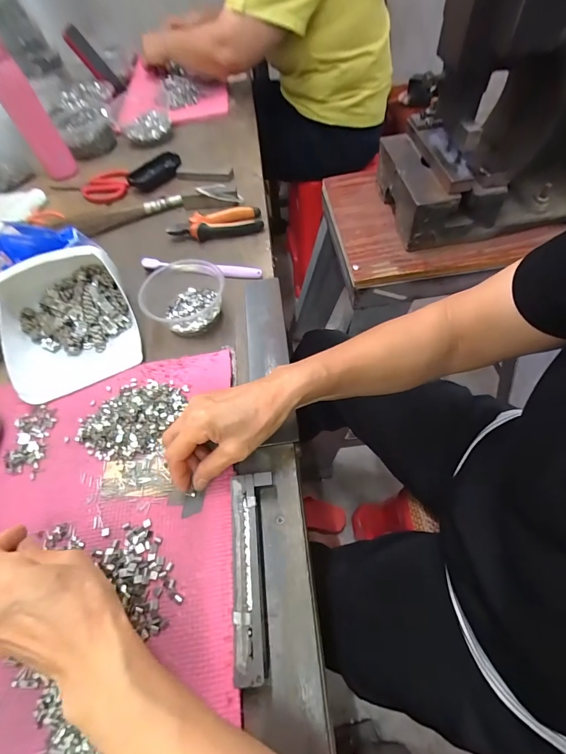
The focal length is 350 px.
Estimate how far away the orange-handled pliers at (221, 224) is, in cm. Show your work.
Opposite edges: (166, 232), (262, 218)
Real span parallel to the image plane ~ 15.7 cm
Span in pixels = sqrt((262 - 166)**2 + (232 - 218)**2) = 97 px
Depth = focal length * real span / span in pixels = 350 * 15.7 / 97 = 56.6 cm
